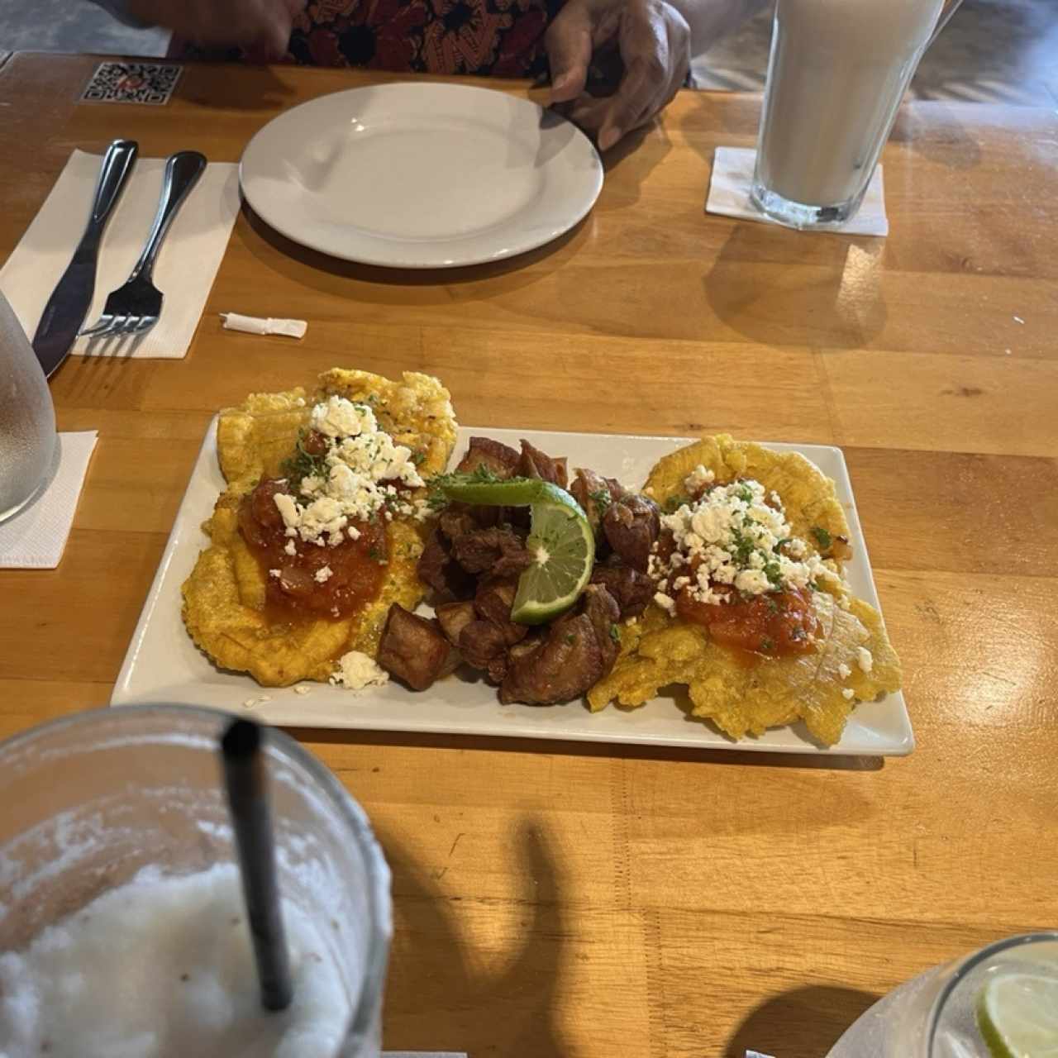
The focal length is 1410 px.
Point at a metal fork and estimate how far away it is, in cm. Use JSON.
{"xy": [140, 286], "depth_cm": 76.1}
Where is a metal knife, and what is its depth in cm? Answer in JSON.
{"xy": [82, 263], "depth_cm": 76.8}
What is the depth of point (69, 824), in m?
0.436
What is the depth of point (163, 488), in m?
0.677
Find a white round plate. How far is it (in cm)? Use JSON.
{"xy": [420, 174], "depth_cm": 84.4}
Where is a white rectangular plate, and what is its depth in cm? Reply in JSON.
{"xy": [473, 701], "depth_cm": 59.0}
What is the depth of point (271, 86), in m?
0.937
